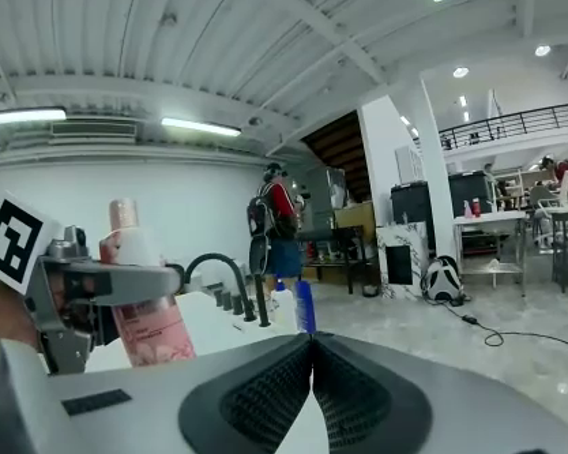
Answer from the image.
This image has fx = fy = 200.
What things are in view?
In view are bottles, a gripper, a black-and-white square marker, a person with a backpack, a staircase, tables and a cable on the floor.
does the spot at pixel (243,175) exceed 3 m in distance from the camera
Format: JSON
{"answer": true}
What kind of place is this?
It is a large indoor workshop-like space with pale walls and a ribbed ceiling.
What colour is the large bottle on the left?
The large bottle on the left is pink.
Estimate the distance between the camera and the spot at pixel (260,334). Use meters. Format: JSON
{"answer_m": 0.66}
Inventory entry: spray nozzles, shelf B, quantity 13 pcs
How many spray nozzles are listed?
13 pcs
